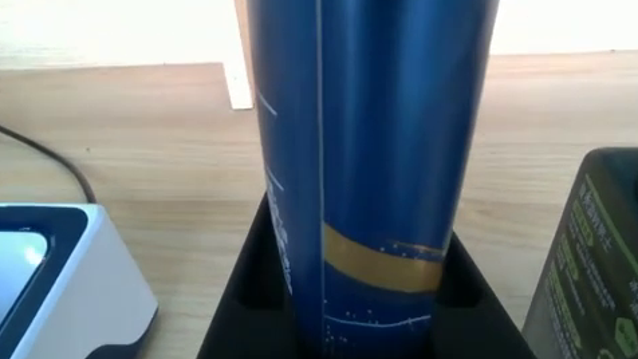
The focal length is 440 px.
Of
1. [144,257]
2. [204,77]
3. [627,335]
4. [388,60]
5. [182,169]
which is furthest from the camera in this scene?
[204,77]

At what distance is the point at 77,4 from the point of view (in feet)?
1.33

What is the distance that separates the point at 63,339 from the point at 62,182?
19.0 cm

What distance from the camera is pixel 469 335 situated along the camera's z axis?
75 millimetres

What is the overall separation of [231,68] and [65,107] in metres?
0.17

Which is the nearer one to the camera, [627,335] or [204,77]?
[627,335]

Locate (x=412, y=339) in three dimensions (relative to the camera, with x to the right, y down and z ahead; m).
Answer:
(0.015, 0.026, 0.071)

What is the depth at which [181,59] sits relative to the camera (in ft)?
1.39

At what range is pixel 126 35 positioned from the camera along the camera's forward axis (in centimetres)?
41.8

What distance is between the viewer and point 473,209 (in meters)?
0.24

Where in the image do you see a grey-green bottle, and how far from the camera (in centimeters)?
(615, 315), 9.5 centimeters

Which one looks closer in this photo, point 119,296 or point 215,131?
point 119,296

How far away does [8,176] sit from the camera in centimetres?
30.7

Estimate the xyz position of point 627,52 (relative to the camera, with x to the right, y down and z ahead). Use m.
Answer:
(0.234, -0.096, 0.335)

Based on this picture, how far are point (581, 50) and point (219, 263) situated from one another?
312 millimetres

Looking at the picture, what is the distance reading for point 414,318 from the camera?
6.8cm

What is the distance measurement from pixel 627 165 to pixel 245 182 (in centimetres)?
20.6

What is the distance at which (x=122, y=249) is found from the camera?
0.17 metres
